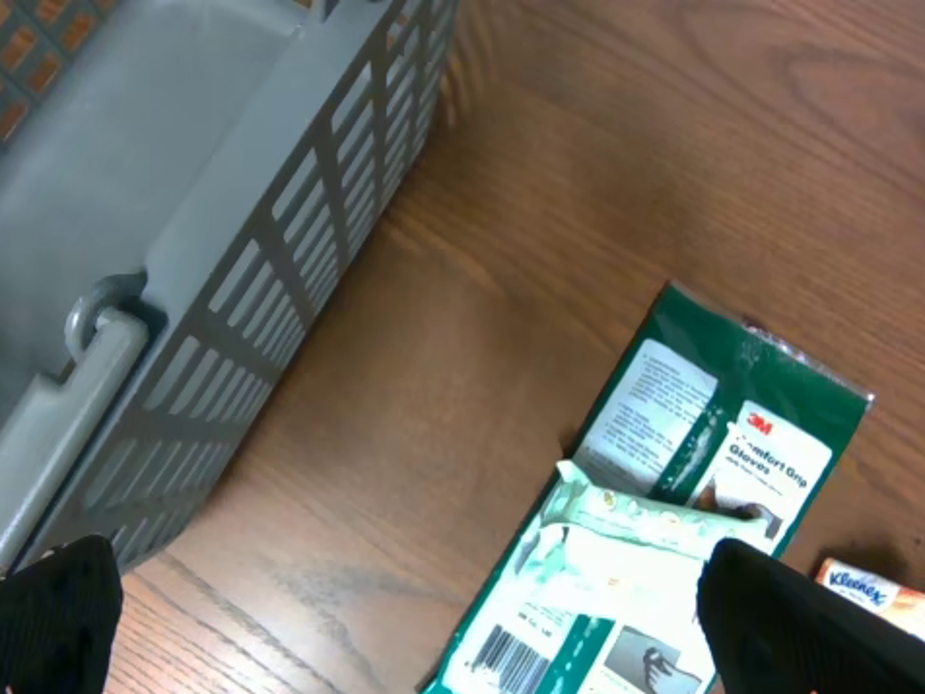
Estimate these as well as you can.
**Question:** With x growing to the right, is centre_x minus the grey basket located at [80, 210]'s x greater than zero?
[A] no [B] yes
**Answer:** [B]

**Question:** If a vertical line through the gripper splits the frame and I delete the piece lacking the green-and-white pack located at [723, 418], is it the right or left piece that gets deleted?
[A] right [B] left
**Answer:** [B]

